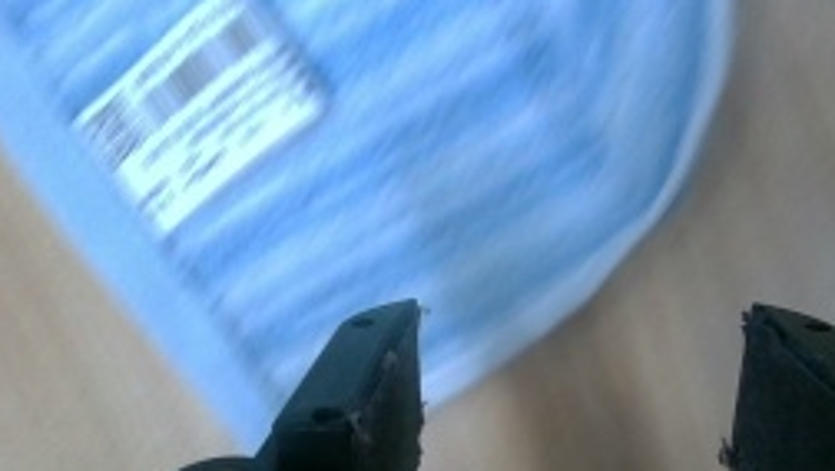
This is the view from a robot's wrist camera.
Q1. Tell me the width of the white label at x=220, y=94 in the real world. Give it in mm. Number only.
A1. 27

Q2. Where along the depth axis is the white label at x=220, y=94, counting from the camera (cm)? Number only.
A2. 13.6

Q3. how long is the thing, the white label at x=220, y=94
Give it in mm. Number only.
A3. 42

